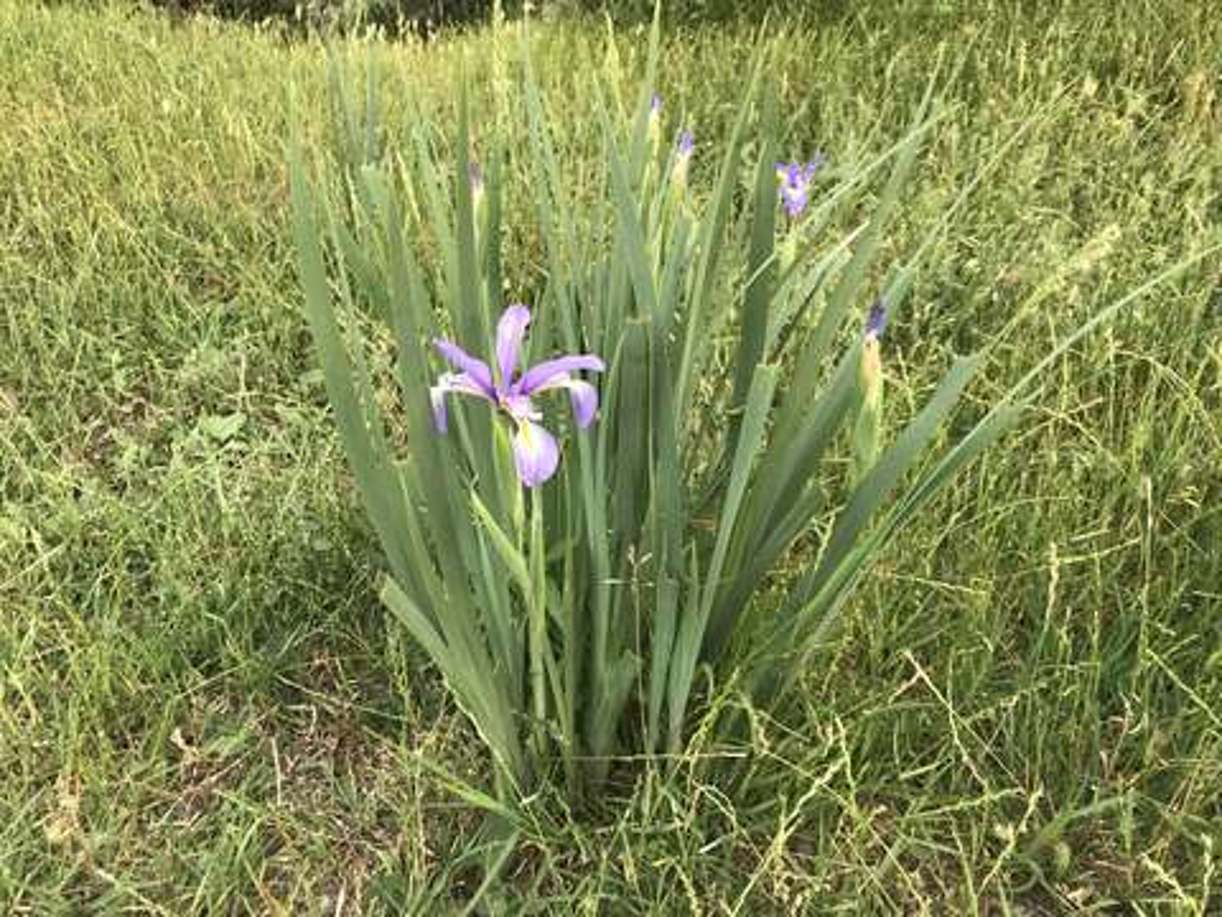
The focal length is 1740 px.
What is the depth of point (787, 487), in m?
1.351
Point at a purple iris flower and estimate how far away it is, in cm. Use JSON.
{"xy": [518, 393], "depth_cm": 122.5}
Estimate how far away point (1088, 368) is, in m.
1.816
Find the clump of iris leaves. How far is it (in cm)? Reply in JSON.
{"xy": [650, 431], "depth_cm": 129.9}
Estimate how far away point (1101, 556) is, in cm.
159.8
